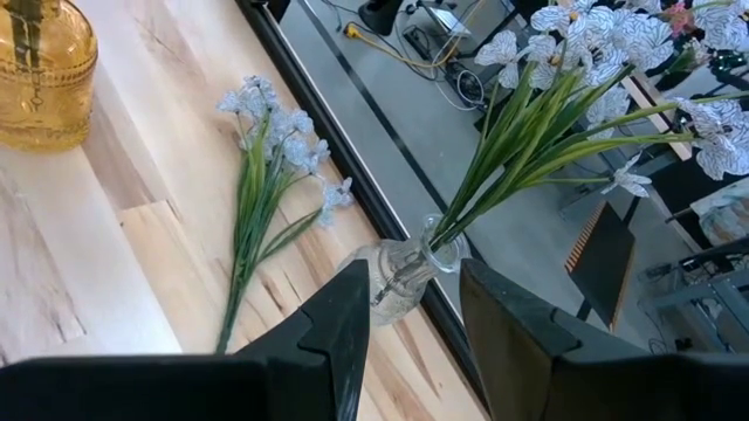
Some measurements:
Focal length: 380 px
L/R of the loose pale-blue spray at (275, 140) w.r.t. gripper ... left
end effector approach distance the loose pale-blue spray at (275, 140) ... 277 mm
